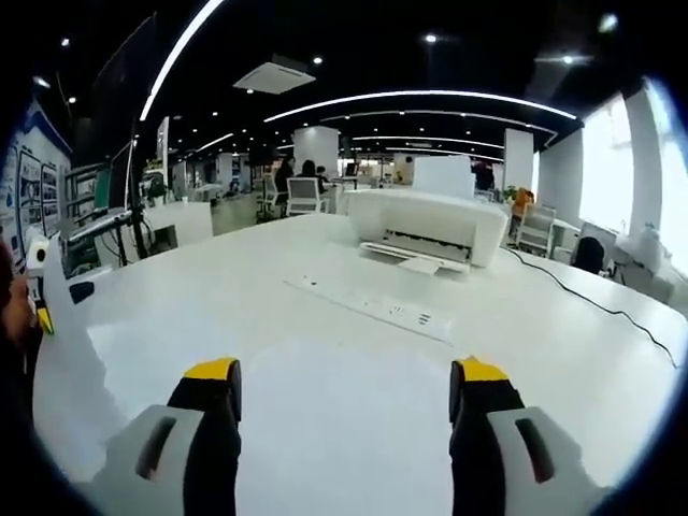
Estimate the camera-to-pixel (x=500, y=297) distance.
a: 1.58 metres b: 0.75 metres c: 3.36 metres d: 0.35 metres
d
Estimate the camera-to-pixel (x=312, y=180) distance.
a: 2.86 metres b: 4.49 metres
a
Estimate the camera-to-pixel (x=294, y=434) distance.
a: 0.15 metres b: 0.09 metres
a
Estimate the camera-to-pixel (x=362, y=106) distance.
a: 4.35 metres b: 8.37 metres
a
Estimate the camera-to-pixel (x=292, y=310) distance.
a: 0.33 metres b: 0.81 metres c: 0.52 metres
a
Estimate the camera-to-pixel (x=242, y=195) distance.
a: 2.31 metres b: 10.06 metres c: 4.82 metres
c
